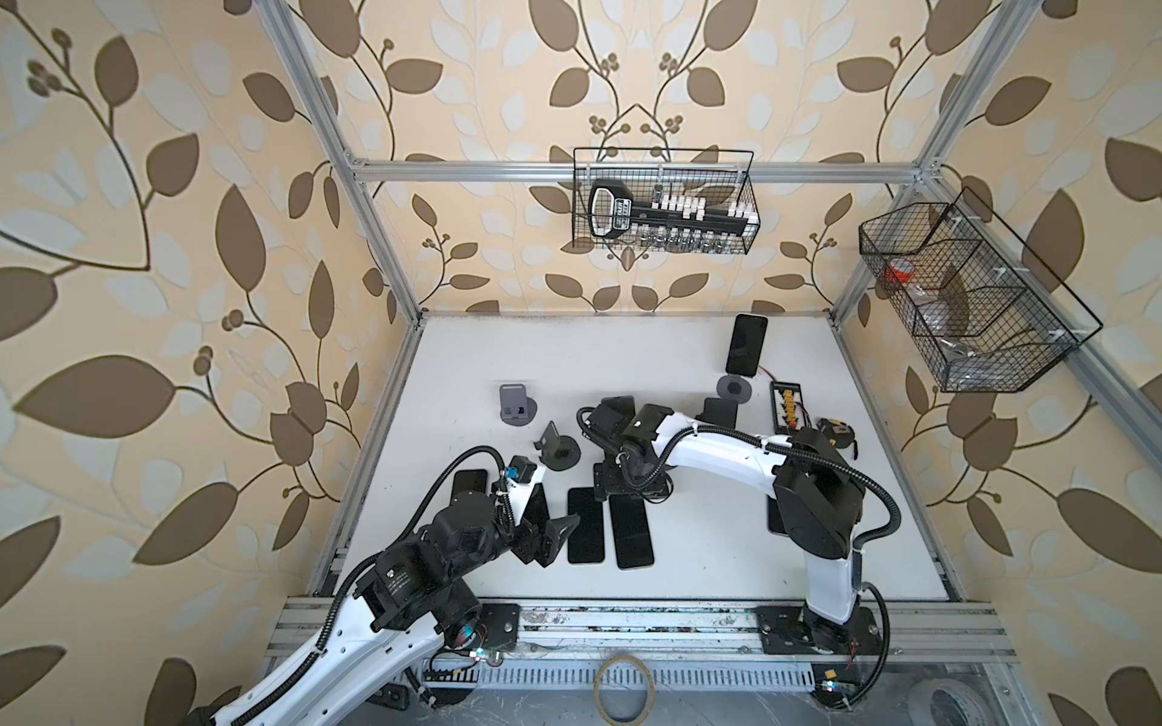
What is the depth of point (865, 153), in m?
0.92
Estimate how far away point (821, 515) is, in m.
0.48
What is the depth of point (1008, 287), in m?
0.71
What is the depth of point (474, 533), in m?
0.54
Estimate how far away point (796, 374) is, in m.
1.09
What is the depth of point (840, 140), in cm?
90.4
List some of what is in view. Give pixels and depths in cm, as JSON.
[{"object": "far left black phone", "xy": [462, 479], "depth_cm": 93.4}, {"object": "black charger board yellow plugs", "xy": [789, 412], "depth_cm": 100.9}, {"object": "grey round phone stand", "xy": [516, 408], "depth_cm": 99.0}, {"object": "rear tall black phone", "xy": [743, 357], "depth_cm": 99.6}, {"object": "black folding phone stand", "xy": [716, 411], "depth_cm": 91.5}, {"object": "black yellow tape measure", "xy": [837, 433], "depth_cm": 96.1}]
